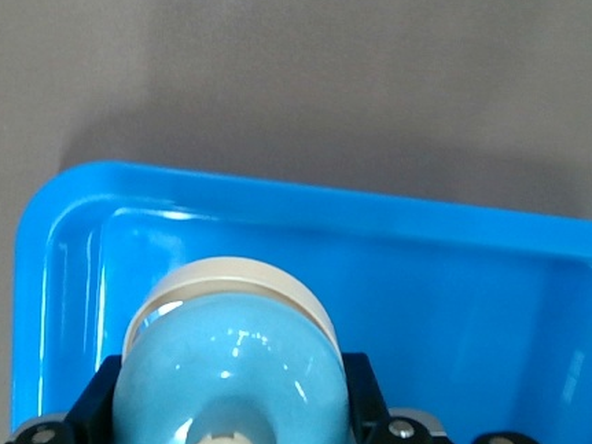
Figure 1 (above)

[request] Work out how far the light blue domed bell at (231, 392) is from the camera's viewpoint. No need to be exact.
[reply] 12 cm
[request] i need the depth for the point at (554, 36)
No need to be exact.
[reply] 21 cm
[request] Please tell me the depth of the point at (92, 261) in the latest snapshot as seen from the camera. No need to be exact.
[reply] 22 cm
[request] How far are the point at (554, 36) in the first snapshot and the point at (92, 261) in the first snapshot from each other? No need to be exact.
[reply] 21 cm
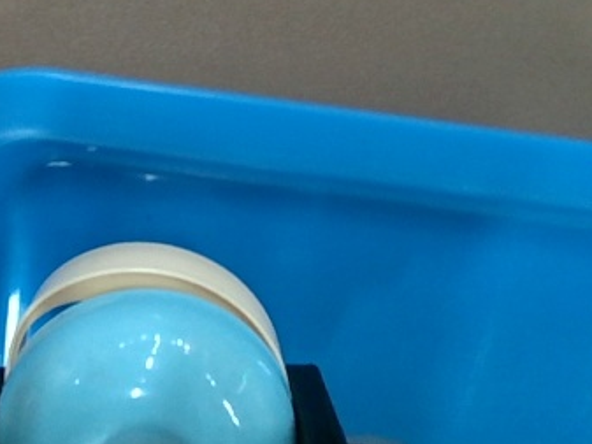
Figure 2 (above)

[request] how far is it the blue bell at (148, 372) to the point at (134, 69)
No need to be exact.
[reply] 7 cm
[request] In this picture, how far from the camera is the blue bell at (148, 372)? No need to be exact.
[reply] 11 cm
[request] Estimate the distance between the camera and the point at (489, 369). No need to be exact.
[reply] 19 cm
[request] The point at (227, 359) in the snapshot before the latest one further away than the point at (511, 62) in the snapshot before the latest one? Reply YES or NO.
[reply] NO
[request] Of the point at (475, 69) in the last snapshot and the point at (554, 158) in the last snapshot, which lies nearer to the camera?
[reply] the point at (554, 158) in the last snapshot
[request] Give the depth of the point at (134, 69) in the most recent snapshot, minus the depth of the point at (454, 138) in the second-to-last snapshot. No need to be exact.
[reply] -7 cm
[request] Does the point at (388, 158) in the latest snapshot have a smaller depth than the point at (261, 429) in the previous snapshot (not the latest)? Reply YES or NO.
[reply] NO
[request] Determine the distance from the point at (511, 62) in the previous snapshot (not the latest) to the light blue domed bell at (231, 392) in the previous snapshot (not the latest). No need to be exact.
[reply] 17 cm
